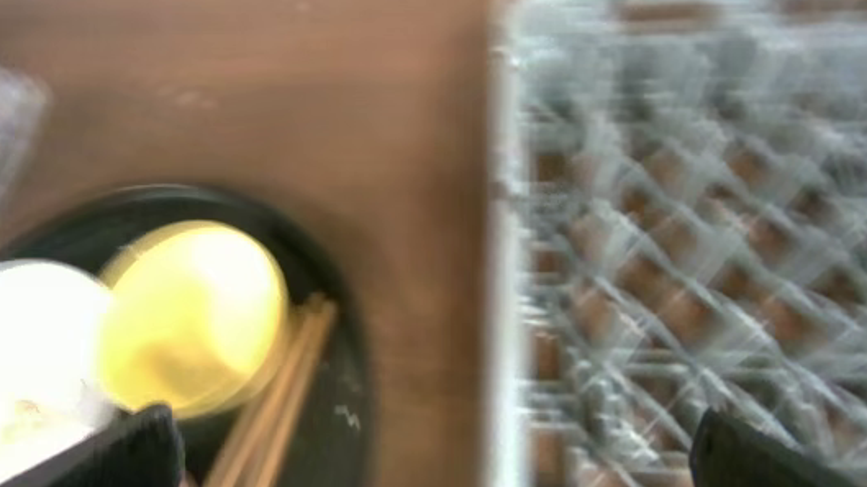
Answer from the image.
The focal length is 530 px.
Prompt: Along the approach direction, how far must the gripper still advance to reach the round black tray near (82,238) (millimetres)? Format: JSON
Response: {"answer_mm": 308}

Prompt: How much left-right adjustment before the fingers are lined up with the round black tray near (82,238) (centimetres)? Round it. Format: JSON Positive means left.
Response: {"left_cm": 28}

